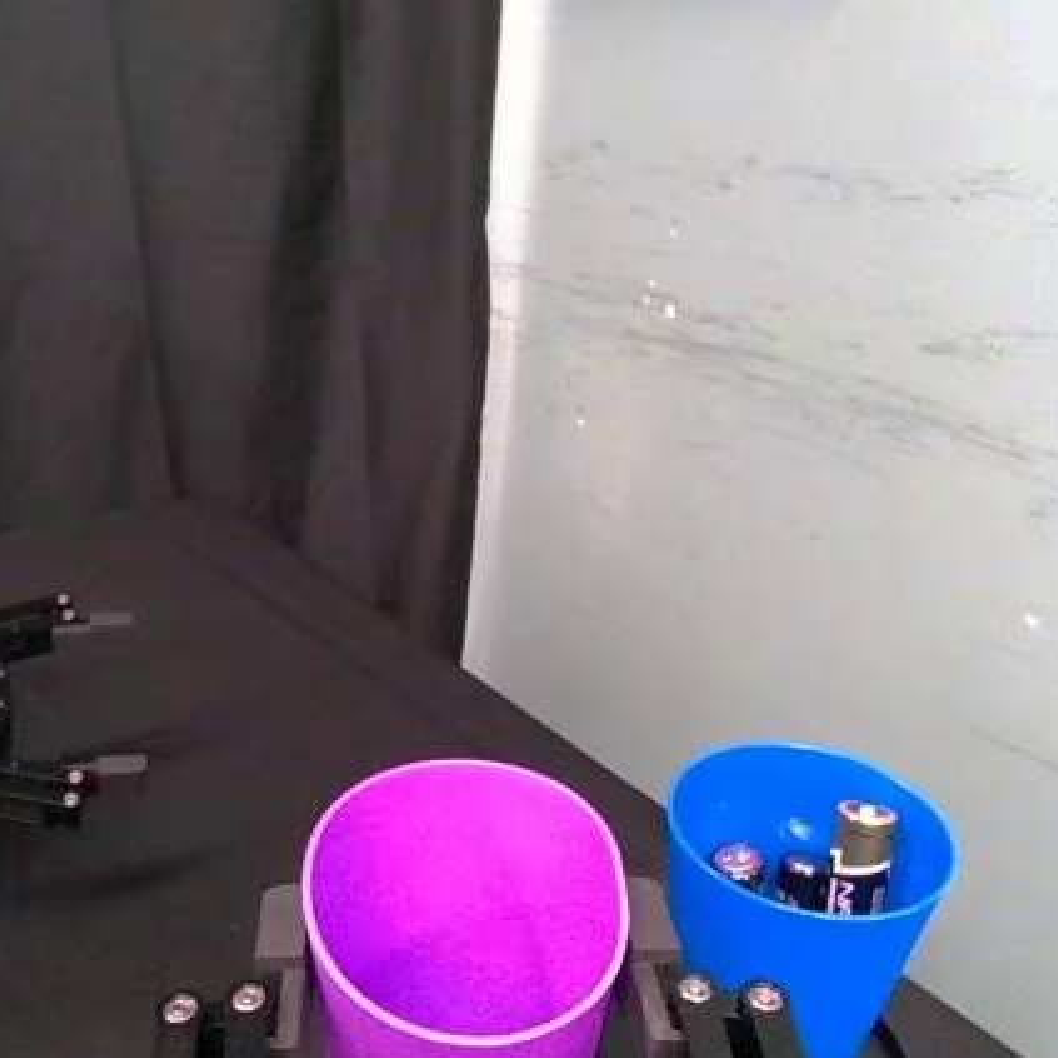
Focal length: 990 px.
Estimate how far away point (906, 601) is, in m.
0.697
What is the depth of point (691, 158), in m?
0.748
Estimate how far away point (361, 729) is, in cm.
58.5
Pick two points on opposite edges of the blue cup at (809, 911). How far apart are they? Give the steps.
Physical span ≈ 5.6 cm
Edge pixels: (672, 840), (905, 961)
Span in pixels = sqrt((905 - 672)^2 + (961 - 840)^2) = 263 px
